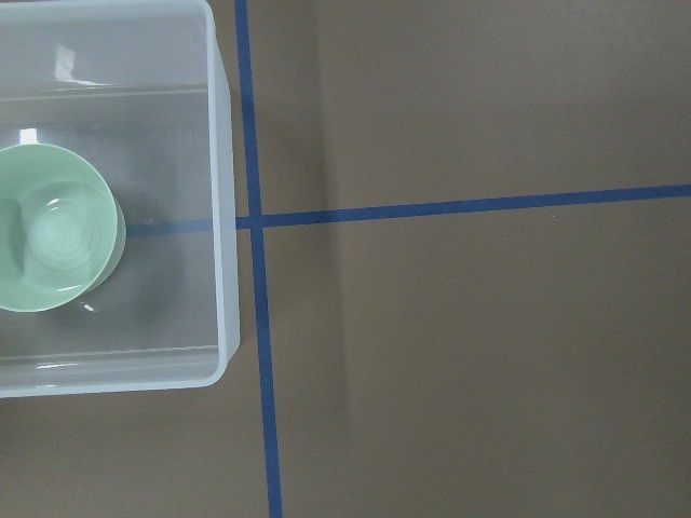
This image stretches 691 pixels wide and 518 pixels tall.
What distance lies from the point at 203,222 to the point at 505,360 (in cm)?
26.6

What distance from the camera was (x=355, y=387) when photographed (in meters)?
0.40

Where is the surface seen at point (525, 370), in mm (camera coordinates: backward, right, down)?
(-402, 143, 87)

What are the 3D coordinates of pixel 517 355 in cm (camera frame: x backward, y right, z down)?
(-40.3, 13.7, 7.5)

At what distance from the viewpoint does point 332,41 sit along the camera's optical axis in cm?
41.7

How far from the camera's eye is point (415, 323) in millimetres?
401

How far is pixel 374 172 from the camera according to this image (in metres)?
0.41

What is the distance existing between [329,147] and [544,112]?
0.18 m

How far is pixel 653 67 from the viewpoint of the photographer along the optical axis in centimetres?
42.6

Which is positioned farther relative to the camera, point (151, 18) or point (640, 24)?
point (640, 24)

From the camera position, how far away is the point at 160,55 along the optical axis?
0.37 m

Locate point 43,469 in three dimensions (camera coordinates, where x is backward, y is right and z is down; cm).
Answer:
(-38.2, -23.1, 15.9)

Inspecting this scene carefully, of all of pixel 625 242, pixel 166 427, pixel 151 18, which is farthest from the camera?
pixel 625 242

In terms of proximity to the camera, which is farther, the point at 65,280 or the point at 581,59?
the point at 581,59

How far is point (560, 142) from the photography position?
41.8cm

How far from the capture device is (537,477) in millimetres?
396

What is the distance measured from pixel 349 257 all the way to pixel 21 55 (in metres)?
0.28

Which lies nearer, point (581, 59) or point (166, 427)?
point (166, 427)

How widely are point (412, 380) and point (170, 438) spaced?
0.636ft

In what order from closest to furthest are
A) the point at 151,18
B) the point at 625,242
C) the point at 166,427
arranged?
the point at 151,18 < the point at 166,427 < the point at 625,242

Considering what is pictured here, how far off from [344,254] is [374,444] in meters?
0.15

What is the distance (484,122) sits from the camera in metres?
0.42

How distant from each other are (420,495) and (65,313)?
31.2 centimetres
